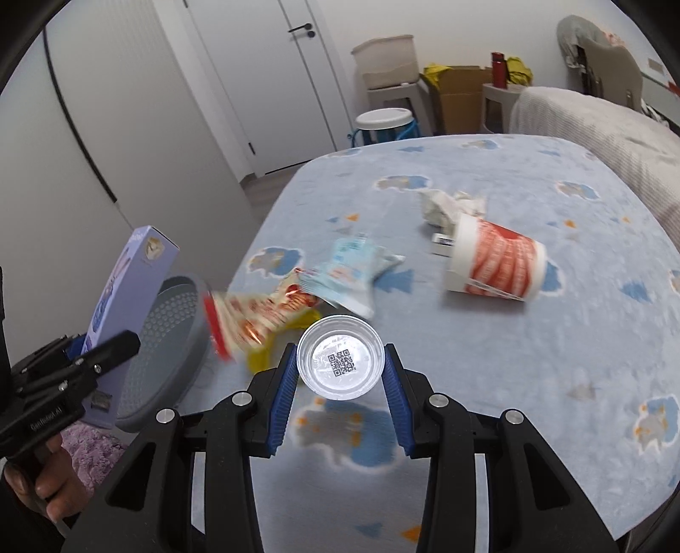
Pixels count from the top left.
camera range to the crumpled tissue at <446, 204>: 9.3 inches.
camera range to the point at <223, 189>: 35.0 inches.
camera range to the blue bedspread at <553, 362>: 5.9 inches.
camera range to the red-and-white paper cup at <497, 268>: 6.7 inches.
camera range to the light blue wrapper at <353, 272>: 8.9 inches.
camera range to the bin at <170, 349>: 16.7 inches.
